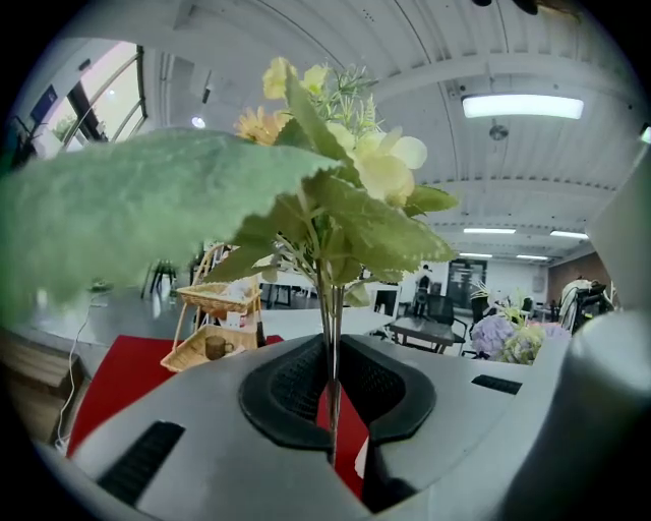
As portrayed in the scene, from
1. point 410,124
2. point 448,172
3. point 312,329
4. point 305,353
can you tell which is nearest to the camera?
point 305,353

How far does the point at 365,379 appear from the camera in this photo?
0.232 ft

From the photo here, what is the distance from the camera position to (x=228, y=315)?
1.615ft

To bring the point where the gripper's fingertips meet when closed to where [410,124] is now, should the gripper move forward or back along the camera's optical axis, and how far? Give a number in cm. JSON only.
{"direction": "forward", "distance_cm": 123.5}

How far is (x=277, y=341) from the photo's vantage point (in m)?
0.549

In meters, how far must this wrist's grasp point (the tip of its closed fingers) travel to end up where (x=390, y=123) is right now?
2.242

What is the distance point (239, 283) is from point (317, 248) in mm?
395

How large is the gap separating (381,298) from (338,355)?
233.7 centimetres

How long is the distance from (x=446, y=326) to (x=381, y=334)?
46.24 inches

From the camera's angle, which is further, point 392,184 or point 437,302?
point 437,302

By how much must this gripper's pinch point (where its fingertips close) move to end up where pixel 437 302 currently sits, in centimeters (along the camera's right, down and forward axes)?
(170.8, 63.5, 199.9)

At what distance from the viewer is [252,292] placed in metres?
0.375

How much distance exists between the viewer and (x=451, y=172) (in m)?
1.881

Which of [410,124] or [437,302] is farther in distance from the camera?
[437,302]

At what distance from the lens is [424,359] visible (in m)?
0.061

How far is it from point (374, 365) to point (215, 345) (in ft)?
1.460

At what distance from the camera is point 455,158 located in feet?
5.201

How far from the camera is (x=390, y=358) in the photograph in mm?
65

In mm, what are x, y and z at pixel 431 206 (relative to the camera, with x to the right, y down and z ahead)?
(69, -36, 91)

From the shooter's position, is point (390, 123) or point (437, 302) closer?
point (390, 123)

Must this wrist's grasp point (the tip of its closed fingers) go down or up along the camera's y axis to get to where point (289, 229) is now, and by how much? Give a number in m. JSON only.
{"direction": "up", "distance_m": 0.071}

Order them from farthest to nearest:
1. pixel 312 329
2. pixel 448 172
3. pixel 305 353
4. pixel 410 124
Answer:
pixel 448 172 > pixel 410 124 > pixel 312 329 > pixel 305 353

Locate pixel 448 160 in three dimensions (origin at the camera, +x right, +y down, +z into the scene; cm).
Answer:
(171.4, -144.3, 167.5)

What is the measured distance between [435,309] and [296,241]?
273.0 centimetres

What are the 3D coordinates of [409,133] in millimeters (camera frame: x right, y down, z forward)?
(993, -1573, 1477)

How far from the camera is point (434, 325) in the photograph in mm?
1520
